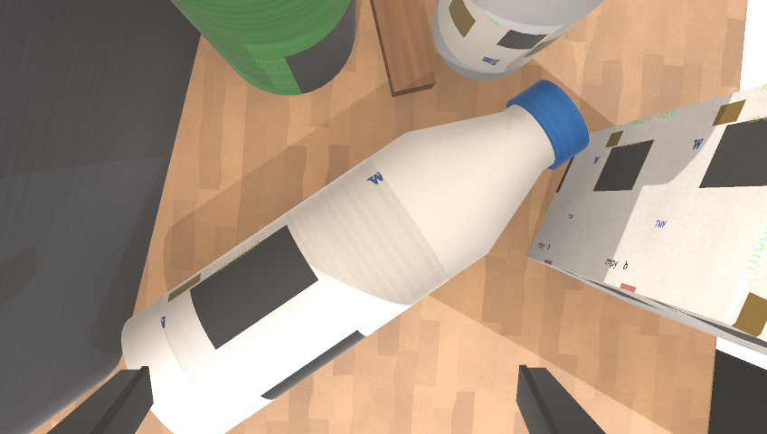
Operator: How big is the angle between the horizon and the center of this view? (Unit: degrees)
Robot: Roughly 86°.
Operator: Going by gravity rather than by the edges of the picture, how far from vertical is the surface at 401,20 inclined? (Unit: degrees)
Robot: Roughly 90°.
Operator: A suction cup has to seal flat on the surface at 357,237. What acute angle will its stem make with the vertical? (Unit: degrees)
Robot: Roughly 14°.
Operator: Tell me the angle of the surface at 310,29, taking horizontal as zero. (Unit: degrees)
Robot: Roughly 90°.
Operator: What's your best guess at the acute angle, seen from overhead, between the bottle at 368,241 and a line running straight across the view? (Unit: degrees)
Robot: Roughly 34°.
